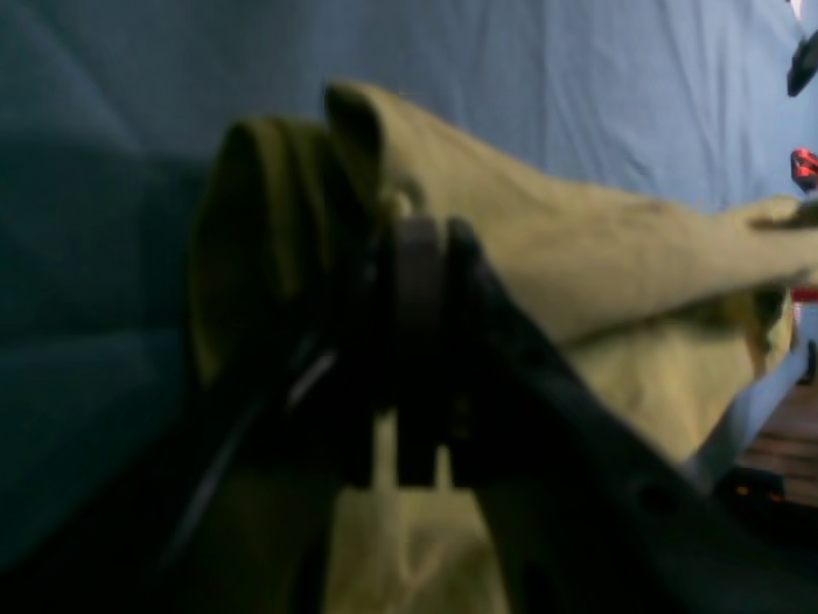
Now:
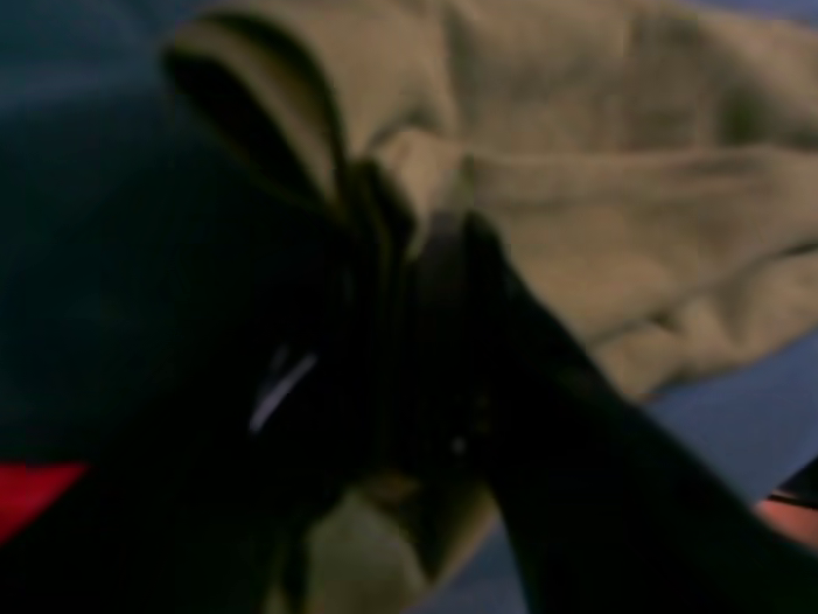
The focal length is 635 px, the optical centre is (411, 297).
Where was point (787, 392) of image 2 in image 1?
hidden
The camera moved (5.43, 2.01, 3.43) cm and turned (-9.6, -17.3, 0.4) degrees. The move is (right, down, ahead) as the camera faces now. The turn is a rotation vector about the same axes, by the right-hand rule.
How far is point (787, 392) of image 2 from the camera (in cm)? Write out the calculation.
In image 1: hidden, so can't triangulate
Estimated depth ≈ 24.5 cm
